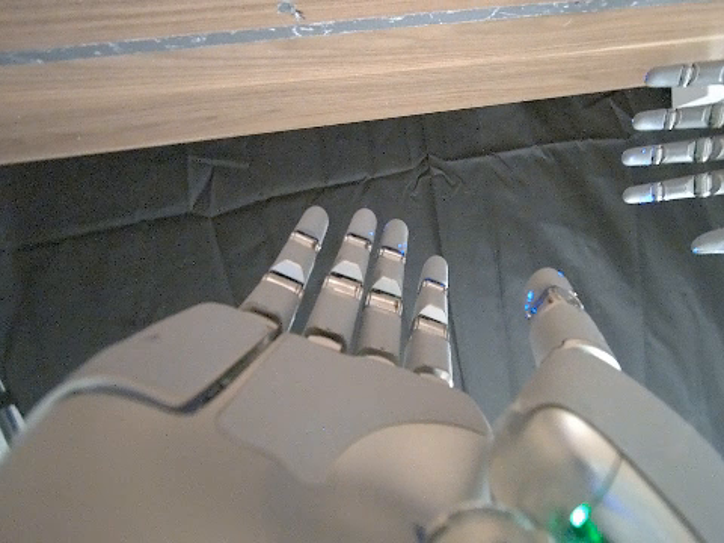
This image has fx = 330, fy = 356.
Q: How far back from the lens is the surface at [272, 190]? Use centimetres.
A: The depth is 61.0 centimetres.
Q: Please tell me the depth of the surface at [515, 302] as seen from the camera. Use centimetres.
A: The surface at [515, 302] sits about 63.8 centimetres away.
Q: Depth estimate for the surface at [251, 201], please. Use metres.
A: Close to 0.611 metres.
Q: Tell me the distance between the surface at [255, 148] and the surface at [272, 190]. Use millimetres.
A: 69 millimetres or so.
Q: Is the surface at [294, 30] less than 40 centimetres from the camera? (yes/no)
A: Yes
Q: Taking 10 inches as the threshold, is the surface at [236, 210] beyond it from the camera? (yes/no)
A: Yes
